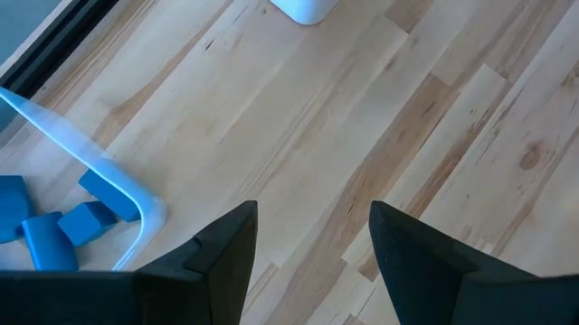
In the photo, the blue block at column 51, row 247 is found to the left of the gripper.
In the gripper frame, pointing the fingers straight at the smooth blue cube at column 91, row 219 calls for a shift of 0.20 meters to the left and 0.08 meters down.
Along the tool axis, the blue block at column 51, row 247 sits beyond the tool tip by 0.13 meters.
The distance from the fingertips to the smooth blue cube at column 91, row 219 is 0.25 meters.
